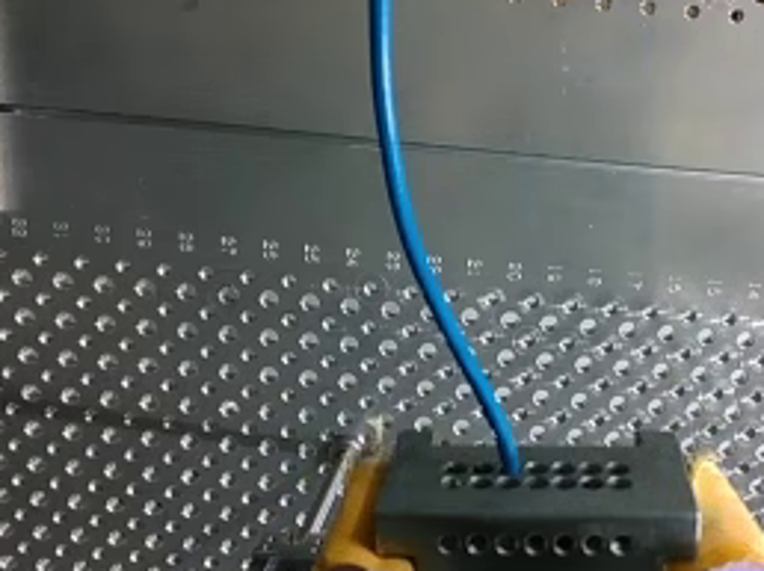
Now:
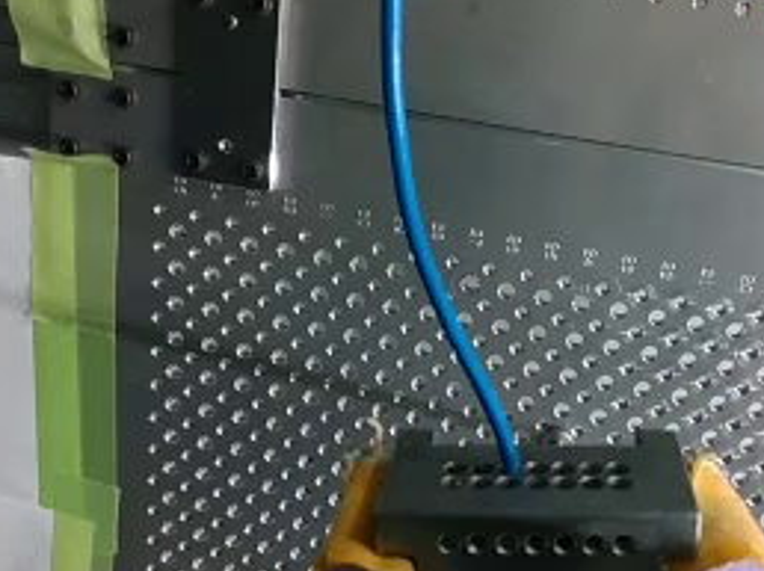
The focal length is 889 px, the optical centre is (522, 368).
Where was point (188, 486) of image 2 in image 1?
out of view
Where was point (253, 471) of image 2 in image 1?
[21, 518]
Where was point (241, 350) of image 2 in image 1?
out of view
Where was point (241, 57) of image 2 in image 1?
out of view
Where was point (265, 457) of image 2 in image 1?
[31, 501]
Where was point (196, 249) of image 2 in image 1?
out of view
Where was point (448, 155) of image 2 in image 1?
[186, 161]
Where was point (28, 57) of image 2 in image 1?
out of view
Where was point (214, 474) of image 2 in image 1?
out of view
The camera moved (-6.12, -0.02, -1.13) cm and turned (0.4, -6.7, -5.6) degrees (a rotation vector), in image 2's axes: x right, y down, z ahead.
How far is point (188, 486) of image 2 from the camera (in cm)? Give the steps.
Same point in image 1: out of view, so can't triangulate
Depth by eye ≈ 52.6 cm
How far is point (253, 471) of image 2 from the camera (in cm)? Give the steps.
Same point in image 1: (21, 518)
Lens distortion: small
With the camera's turn undone = (21, 518) rotated by (-0.4, 6.7, 5.6) degrees = (138, 474)
Shift in x = 138 - 253 = -115 px
Pixels from centre = 138 - 522 = -384 px
Depth = (focal length * move right - pixels from centre * move ahead) / shift = (889 * (-6.12) - (-384) * (-1.13)) / (-115) = (-5440.68 - 433.92) / (-115) = -5874.6 / (-115) = 51.1 cm
